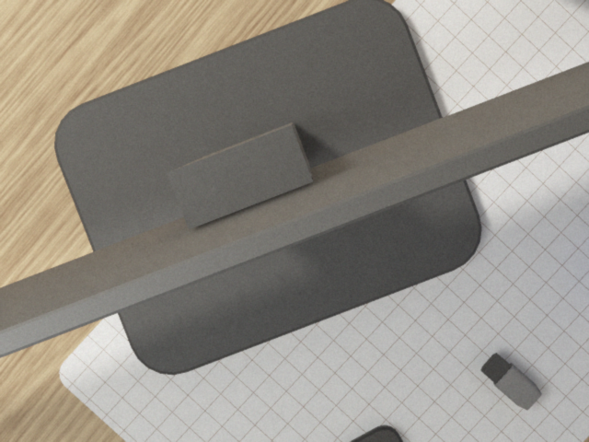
Prompt: I need to know if the monitor at x=335, y=111 is closer than 20in to the camera. Write 1 for yes and 0 for no.
Response: 0

Prompt: Pixel x=274, y=215 is it farther from camera than pixel x=35, y=168? Write 1 for yes and 0 for no.
Response: 0

Prompt: Work out how far the plug at x=511, y=381 is from the camera's viewpoint. Tell me briefly.
Response: 36.0in.

Prompt: I want to know how far pixel x=336, y=173 is from the camera. Tell me briefly.
Response: It's about 26.3in away.

